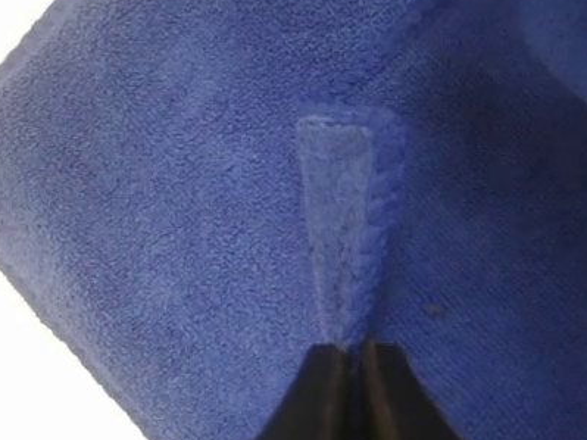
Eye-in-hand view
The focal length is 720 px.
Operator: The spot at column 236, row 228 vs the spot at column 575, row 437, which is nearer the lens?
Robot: The spot at column 575, row 437
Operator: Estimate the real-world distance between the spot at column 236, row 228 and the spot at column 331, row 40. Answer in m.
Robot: Roughly 0.049 m
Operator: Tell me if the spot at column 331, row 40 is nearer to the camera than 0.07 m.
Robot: No
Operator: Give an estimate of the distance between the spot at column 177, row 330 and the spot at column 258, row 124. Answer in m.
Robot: Roughly 0.055 m
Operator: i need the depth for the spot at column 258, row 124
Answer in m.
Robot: Roughly 0.168 m
